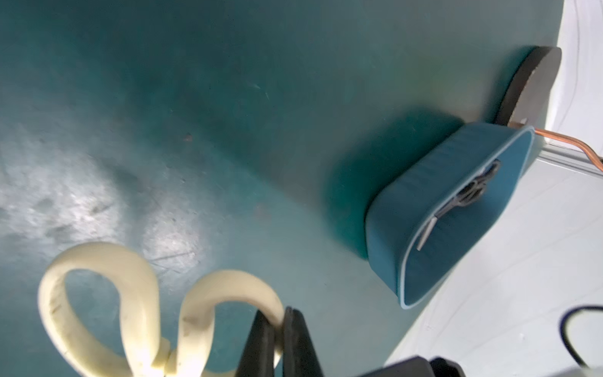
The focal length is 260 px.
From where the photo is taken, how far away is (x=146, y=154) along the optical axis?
0.144 m

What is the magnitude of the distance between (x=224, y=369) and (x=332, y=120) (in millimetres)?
271

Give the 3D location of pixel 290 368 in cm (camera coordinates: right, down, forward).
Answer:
(-0.3, 4.5, 7.0)

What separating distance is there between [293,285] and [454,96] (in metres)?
0.279

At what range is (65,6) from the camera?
3.95 inches

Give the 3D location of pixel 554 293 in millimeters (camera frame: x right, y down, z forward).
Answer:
(539, 210, 605)

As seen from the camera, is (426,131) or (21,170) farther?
(426,131)

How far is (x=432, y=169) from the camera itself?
30.3cm

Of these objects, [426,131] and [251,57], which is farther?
[426,131]

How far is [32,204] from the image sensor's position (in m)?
0.122

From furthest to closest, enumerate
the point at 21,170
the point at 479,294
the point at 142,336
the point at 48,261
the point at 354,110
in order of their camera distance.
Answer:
1. the point at 479,294
2. the point at 354,110
3. the point at 48,261
4. the point at 21,170
5. the point at 142,336

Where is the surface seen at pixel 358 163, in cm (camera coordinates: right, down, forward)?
(5.6, -2.4, 26.5)

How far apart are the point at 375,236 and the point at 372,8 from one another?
207mm

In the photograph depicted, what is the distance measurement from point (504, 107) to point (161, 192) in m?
0.471

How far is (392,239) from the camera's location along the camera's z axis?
275 mm

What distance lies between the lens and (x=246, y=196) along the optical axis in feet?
0.658

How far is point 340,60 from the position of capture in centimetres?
19.8

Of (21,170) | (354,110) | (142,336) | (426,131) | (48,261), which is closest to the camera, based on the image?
(142,336)

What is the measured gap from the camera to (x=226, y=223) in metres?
0.200

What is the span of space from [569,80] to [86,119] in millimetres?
728

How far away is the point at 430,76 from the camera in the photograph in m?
0.275

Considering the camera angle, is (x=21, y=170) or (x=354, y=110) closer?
(x=21, y=170)

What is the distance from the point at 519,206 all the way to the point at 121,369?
0.848 metres
